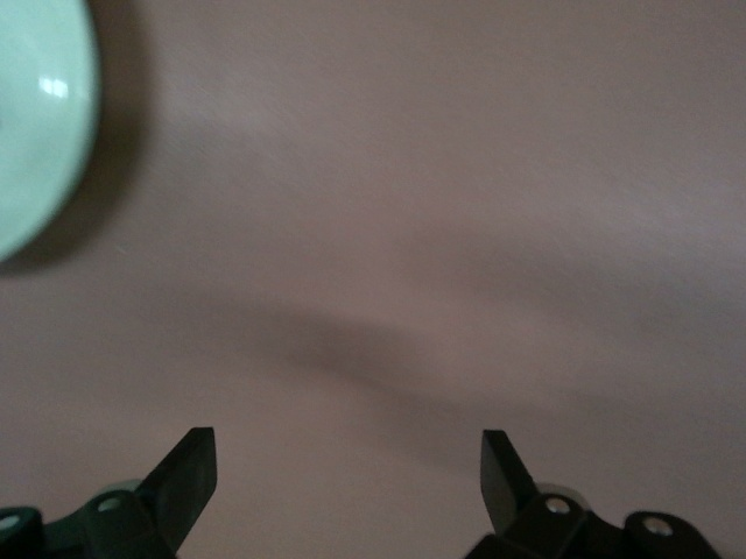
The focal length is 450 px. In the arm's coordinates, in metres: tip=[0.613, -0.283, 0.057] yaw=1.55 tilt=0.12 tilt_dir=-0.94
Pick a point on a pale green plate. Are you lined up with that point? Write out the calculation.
Pale green plate: at (50, 87)
Spot straight below the gripper: (367, 388)
Gap right in the picture ≈ -0.141 m
Gap up in the picture ≈ 0.147 m
Picture right, in the arm's axes = (cos(yaw), sin(yaw)) = (cos(1.55), sin(1.55)) = (0.021, 1.000)
Picture up, in the arm's axes = (-sin(yaw), cos(yaw)) = (-1.000, 0.021)
Move = gap right * picture right + gap up * picture up = -0.141 * (0.021, 1.000) + 0.147 * (-1.000, 0.021) = (-0.150, -0.138) m
Goal = tip + move = (0.613, -0.283) + (-0.150, -0.138) = (0.463, -0.421) m
Length of the move = sqrt((-0.150)^2 + (-0.138)^2) = 0.204 m
Lined up (within 0.02 m)? 0.204 >= 0.02, so no
